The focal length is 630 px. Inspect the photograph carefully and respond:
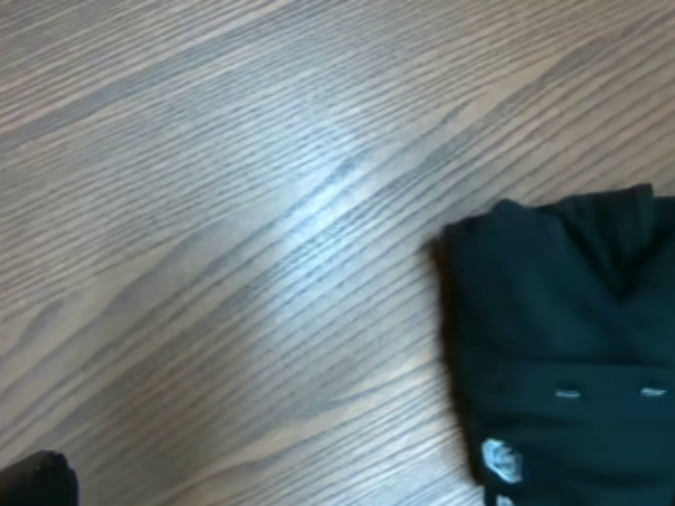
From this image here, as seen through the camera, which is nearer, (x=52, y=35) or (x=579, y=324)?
(x=579, y=324)

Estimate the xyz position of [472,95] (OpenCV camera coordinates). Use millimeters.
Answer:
(82, -96, 378)

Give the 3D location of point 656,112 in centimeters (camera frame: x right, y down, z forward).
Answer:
(20.7, -9.1, 39.3)

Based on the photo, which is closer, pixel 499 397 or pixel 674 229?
pixel 499 397

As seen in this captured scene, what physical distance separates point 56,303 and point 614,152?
0.342 metres

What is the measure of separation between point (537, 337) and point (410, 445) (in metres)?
0.101

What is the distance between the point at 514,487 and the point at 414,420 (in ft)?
0.221

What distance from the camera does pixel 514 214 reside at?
34.3 cm

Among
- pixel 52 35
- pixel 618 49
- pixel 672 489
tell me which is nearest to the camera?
pixel 672 489

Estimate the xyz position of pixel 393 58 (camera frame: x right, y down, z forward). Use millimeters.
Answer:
(34, -115, 373)

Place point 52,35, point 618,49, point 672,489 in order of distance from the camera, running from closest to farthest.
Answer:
1. point 672,489
2. point 52,35
3. point 618,49

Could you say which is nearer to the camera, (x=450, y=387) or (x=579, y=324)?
(x=579, y=324)

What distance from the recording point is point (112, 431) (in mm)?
346

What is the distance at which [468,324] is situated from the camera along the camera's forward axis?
34.6cm

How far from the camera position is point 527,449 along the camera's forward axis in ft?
1.092

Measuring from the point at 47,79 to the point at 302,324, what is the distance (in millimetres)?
192

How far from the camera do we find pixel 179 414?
0.350 meters

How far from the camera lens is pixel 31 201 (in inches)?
13.61

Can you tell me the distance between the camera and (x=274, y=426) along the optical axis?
35.6cm

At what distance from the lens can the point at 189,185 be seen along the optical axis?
1.168 ft

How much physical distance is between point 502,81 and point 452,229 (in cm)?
9.9

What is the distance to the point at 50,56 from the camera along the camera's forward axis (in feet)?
1.148

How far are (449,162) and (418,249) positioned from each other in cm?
5.6
